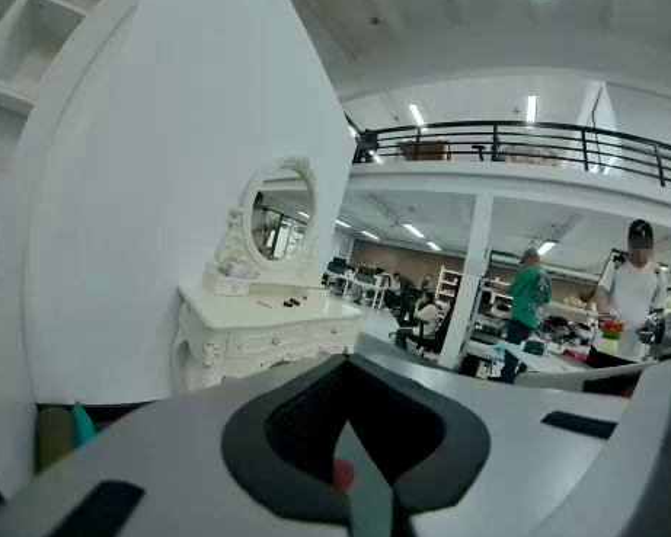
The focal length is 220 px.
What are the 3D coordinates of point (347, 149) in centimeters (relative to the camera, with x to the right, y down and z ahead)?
(8.6, -92.4, 155.5)

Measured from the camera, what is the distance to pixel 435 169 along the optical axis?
2.827m

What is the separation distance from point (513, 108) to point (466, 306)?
4462 mm

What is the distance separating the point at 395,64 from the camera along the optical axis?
316.5cm

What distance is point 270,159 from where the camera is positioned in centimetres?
108.8

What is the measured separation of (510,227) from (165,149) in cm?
467.4

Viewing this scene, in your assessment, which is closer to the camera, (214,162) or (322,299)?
(214,162)

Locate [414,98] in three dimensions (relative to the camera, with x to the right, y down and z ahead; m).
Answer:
(1.813, -3.941, 4.066)

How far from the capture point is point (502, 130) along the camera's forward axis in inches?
97.86

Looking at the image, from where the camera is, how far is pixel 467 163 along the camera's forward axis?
253.5 centimetres

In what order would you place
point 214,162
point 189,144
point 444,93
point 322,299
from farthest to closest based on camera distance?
point 444,93, point 322,299, point 214,162, point 189,144

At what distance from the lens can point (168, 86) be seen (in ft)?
1.990

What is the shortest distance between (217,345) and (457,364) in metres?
2.830

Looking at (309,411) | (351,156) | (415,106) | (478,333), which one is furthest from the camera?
(415,106)

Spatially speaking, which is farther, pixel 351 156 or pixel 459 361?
pixel 459 361

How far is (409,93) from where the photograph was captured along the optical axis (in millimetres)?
3972

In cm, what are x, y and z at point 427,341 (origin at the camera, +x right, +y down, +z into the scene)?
(130.6, 106.7, 297.4)

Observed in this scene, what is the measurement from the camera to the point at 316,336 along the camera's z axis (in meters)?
1.117

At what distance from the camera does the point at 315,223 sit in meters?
1.461

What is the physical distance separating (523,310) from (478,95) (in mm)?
4390

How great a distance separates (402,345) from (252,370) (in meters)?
2.910

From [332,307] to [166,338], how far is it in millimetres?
900

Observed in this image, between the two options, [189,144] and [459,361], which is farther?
[459,361]
